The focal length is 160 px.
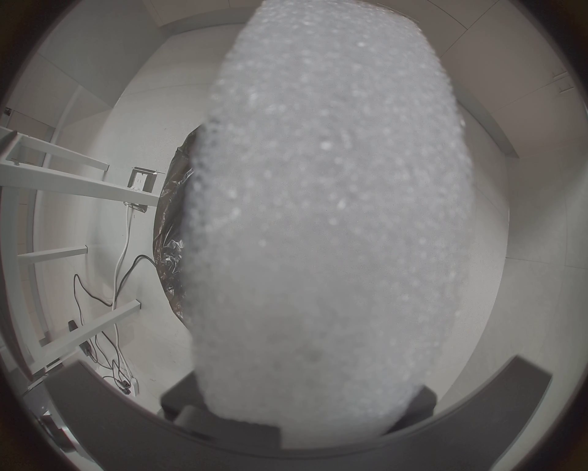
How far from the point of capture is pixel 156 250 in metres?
0.108

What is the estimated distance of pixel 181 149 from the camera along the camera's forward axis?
10.8 cm

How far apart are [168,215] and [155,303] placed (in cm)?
43.6

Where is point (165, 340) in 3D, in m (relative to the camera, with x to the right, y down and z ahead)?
(-0.398, 0.324, 0.349)

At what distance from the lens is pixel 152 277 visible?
0.343m

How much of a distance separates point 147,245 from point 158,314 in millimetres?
205

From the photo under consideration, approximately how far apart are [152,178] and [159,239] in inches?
15.73

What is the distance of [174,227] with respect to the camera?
0.114 metres

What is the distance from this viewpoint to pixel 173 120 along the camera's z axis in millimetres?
335

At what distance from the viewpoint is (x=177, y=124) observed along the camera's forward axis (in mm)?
337

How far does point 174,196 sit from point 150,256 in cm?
39.0

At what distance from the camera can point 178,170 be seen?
107mm

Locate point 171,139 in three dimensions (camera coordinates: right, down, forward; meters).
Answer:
(-0.347, -0.272, 0.338)

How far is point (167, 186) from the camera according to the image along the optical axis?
0.105 metres

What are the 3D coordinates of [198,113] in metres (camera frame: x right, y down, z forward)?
(-0.272, -0.346, 0.340)

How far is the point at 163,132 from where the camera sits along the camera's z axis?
0.335m
